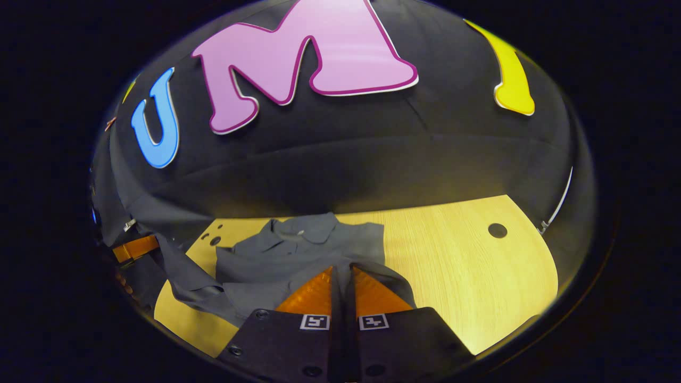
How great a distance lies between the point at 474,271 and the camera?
0.22 m

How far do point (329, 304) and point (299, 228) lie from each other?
373 mm

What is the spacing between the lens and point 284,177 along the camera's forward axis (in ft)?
1.16

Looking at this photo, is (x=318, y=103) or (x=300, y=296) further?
(x=318, y=103)

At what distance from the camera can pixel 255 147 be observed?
0.940ft

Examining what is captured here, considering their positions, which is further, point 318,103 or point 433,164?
point 433,164

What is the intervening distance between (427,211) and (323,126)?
0.35 m

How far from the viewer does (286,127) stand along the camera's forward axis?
0.26 m

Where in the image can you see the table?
(468, 255)

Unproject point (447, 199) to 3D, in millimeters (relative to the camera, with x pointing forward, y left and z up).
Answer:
(394, -285, -10)

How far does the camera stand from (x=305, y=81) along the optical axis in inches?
7.73

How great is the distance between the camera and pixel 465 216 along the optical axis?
352 millimetres

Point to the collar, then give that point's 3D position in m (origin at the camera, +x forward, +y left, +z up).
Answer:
(303, 226), at (0.447, 0.101, -0.093)

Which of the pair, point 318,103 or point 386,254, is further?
point 386,254

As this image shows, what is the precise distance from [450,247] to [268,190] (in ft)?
1.45

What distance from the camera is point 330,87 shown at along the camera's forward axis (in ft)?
0.66

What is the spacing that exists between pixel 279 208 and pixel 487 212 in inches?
23.01

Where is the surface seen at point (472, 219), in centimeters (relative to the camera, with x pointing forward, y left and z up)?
(33.5, -33.3, -6.7)

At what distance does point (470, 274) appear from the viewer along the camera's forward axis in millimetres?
219
